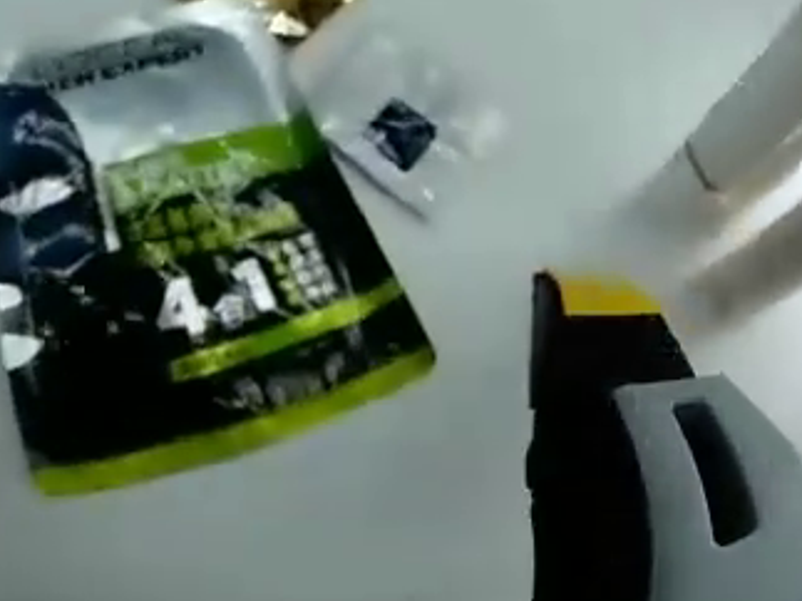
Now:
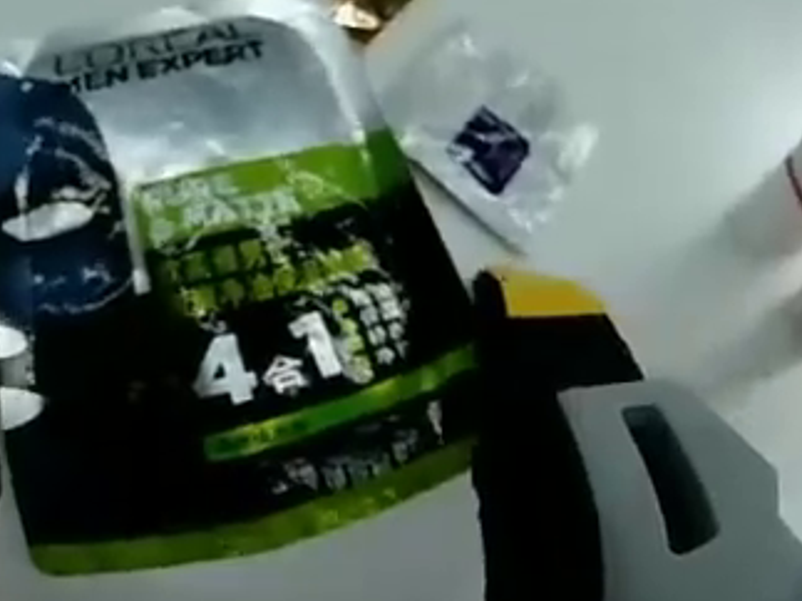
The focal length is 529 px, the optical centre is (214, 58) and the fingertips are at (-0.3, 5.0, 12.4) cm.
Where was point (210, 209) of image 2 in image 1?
[165, 180]
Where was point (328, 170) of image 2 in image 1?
[260, 147]
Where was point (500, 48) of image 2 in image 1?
[416, 47]
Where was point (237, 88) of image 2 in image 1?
[184, 83]
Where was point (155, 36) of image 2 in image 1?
[116, 43]
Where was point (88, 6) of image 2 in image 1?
[56, 11]
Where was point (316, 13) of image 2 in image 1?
[252, 23]
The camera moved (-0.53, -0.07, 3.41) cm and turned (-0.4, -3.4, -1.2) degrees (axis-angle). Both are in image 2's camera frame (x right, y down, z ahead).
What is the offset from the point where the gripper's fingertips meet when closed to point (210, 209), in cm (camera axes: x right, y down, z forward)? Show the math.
In image 1: (165, 180)
Lens distortion: small
Without the rotation = (165, 180) rotated by (0.4, 3.4, 1.2) degrees = (194, 175)
Parallax in y = 175 - 209 = -34 px
Pixels from centre = 175 - 58 = 117 px
Depth = (focal length * move down - pixels from centre * move ahead) / parallax = (529 * (-0.07) - 117 * 3.41) / (-34) = (-37.03 - 398.97) / (-34) = -436 / (-34) = 12.8 cm
Right of the camera = (x - centre x) * depth / focal length = (210 - 214) * 12.8 / 529 = -0.1 cm
Down from the camera = (y - centre y) * depth / focal length = (209 - 58) * 12.8 / 529 = 3.7 cm
From the fingertips = (right, down, depth) - fingertips = (-0.1, 3.7, 12.8) - (-0.3, 5.0, 12.4) = (0.2, -1.3, 0.4) cm
Would the fingertips close on that exact spot? maybe
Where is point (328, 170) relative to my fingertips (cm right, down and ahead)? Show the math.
In image 1: (260, 147)
Lens distortion: small
Without the rotation = (260, 147) rotated by (0.4, 3.4, 1.2) degrees = (290, 145)
Parallax in x = 290 - 328 = -38 px
Pixels from centre = 290 - 214 = 76 px
Depth = (focal length * move right - pixels from centre * move ahead) / parallax = (529 * (-0.53) - 76 * 3.41) / (-38) = (-280.37 - 259.16) / (-38) = -539.53 / (-38) = 14.2 cm
Right of the camera ~ 3.2 cm
Down from the camera ~ 3.1 cm
From the fingertips = (right, down, depth) - fingertips = (3.2, 3.1, 14.2) - (-0.3, 5.0, 12.4) = (3.5, -1.9, 1.8) cm
Would the fingertips close on that exact spot? no
